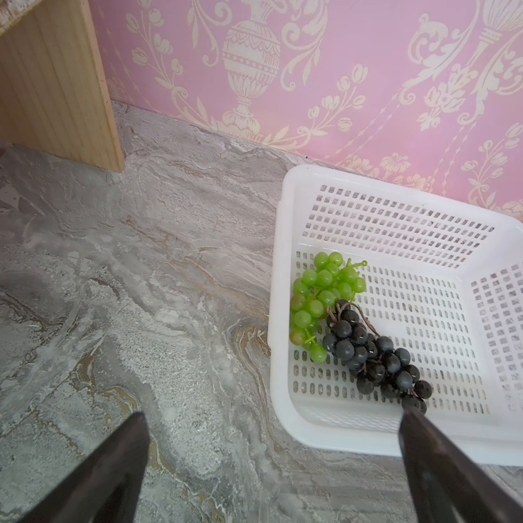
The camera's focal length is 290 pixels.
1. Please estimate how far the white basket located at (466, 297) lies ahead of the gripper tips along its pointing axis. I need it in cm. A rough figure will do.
30
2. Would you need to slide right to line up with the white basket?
yes
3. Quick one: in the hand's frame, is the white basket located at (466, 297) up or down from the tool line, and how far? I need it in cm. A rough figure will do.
down 16
